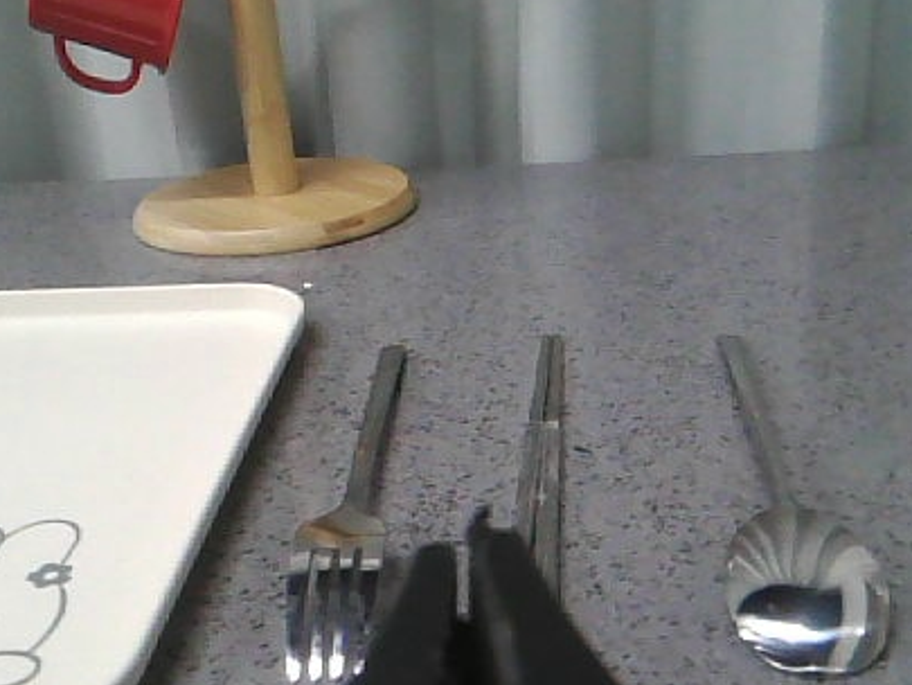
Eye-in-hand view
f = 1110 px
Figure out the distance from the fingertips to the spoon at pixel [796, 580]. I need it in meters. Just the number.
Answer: 0.17
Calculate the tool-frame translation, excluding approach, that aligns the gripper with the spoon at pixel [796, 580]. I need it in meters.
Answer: 0.08 to the right and 0.08 down
